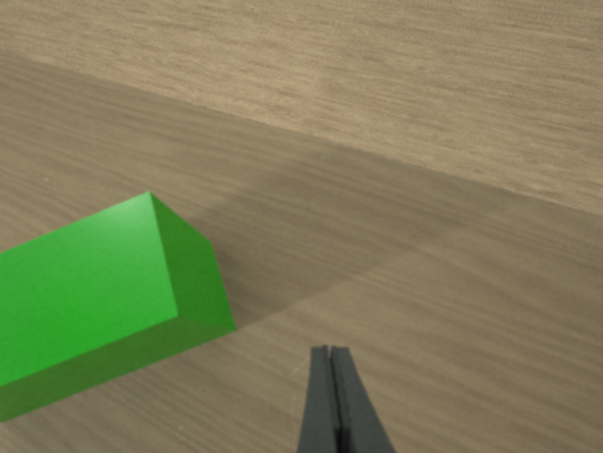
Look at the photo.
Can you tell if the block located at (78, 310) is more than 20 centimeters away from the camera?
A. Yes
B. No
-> B
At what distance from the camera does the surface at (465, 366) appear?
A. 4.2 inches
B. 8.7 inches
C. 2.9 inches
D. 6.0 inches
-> D
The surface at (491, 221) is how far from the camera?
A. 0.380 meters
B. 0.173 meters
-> B
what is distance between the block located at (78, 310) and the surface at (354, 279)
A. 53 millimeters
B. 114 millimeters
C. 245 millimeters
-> B
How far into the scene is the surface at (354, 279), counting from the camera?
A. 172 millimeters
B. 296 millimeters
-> A
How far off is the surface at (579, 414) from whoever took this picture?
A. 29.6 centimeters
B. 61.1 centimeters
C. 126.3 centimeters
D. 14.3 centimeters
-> D
